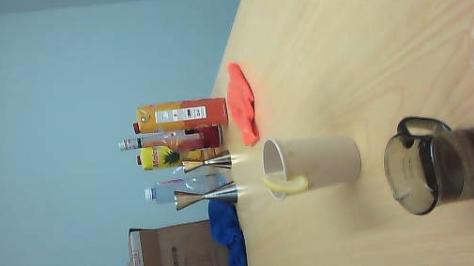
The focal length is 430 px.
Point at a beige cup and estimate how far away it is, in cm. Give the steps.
Pixel: (328, 161)
Edge pixels: (263, 165), (359, 161)
Size in the image = √((359 - 263)² + (165 - 161)²) = 96 px
Physical size ≈ 11.1 cm
Distance = focal length · physical size / size in the image = 430 · 11.1 / 96 = 49.7 cm
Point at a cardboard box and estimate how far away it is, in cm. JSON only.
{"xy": [168, 248], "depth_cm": 127.7}
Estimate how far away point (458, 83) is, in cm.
32.7
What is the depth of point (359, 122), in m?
0.48
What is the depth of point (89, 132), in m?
2.44
